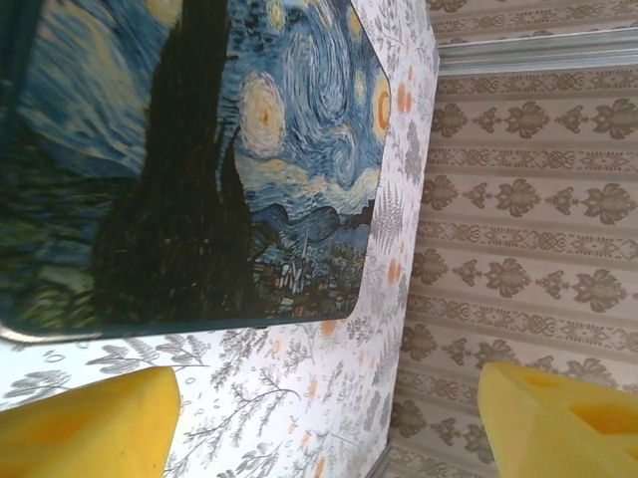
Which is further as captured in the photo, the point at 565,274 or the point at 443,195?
the point at 443,195

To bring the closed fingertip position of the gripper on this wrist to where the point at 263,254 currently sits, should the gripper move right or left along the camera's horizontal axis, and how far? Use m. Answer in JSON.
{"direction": "left", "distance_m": 0.020}

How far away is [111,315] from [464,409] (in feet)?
2.36

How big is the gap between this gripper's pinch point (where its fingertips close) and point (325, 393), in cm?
31.4

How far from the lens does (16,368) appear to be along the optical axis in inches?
5.04

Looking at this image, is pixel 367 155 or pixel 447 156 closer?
pixel 367 155

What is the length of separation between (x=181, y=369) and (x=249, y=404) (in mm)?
80

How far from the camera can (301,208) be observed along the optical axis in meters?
0.14

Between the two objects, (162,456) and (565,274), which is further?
(565,274)

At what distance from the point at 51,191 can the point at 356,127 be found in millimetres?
134

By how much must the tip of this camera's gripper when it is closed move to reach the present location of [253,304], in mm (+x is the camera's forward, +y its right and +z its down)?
(23, -23, -15)

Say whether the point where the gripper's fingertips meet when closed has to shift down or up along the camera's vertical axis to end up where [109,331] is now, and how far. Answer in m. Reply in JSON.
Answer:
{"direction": "up", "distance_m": 0.017}

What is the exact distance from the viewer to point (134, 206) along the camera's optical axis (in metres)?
0.08

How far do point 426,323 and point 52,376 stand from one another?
25.61 inches

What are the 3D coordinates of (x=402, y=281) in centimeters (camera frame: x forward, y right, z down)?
(63.1, 13.0, 6.8)

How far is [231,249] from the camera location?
0.343 feet

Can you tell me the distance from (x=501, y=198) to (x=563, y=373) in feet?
1.00

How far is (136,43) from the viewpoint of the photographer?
7.2 cm

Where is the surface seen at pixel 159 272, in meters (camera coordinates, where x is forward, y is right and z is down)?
(0.083, -0.035, 0.007)

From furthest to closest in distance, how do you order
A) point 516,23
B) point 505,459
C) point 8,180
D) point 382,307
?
point 516,23
point 382,307
point 505,459
point 8,180

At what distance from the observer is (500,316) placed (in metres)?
0.67

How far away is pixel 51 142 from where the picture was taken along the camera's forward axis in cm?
6.1

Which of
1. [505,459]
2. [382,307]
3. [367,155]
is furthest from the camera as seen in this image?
[382,307]

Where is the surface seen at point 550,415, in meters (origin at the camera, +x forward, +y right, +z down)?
(0.066, 0.039, 0.030)

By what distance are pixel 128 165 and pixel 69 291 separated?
2.5 cm

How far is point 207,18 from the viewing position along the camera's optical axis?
0.284 ft

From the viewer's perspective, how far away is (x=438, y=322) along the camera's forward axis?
0.70 metres
